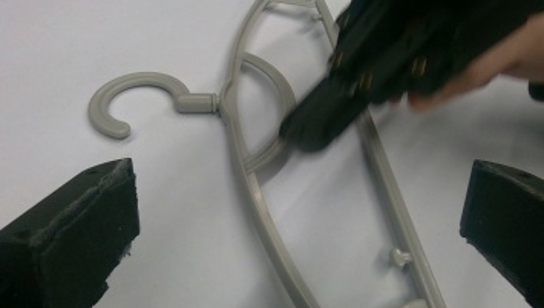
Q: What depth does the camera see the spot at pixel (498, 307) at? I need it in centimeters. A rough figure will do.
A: 18 centimeters.
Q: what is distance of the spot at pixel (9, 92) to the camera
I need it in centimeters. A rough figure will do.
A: 23 centimeters.
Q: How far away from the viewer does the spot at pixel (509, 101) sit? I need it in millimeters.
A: 295 millimeters.
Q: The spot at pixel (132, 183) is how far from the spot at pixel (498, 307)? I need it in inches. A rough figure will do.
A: 8 inches.
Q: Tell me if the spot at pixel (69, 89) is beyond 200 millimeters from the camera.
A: Yes.
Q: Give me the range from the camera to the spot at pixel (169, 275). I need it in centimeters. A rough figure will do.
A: 17 centimeters.
